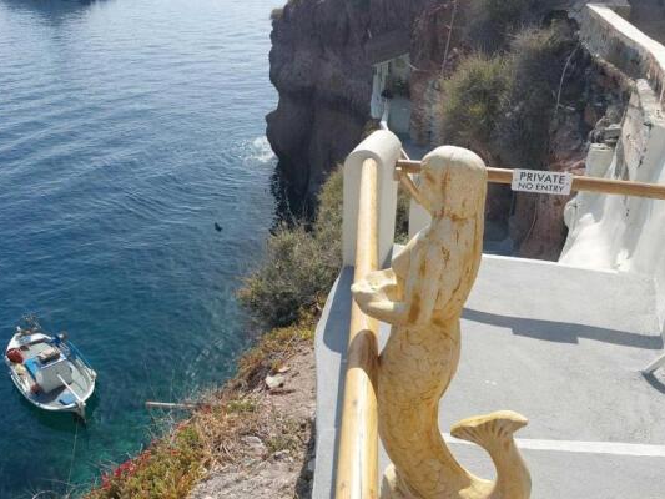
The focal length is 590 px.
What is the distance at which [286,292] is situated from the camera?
33.4 feet

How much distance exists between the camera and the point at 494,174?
5.29 m

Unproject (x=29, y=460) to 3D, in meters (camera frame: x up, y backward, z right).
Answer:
(-5.64, -16.05, -8.07)

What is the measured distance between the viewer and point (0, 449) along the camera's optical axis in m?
16.4

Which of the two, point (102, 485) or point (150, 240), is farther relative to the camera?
point (150, 240)

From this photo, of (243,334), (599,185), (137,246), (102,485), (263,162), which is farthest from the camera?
(263,162)

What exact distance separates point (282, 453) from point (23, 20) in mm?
74503

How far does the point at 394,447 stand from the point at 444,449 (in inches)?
7.8

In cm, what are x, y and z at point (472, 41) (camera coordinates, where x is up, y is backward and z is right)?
(690, -1954, 464)

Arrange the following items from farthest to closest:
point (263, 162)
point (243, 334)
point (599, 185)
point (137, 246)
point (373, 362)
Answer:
point (263, 162) → point (137, 246) → point (243, 334) → point (599, 185) → point (373, 362)

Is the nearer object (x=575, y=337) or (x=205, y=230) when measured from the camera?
(x=575, y=337)

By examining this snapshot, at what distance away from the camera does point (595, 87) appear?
1230cm

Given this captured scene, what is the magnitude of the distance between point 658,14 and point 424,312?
1699cm

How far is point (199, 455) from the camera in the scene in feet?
20.4

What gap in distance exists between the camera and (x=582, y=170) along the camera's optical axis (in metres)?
11.5

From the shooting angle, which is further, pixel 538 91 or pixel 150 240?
pixel 150 240

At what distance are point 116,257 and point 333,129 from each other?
14.5 m

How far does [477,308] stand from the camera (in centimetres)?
559

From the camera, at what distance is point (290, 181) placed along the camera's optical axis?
35877 millimetres

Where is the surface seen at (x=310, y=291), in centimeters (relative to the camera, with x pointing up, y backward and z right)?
(-71, -1011, -38)

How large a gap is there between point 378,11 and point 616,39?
19960mm

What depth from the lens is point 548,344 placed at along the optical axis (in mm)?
5112

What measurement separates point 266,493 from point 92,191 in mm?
27863
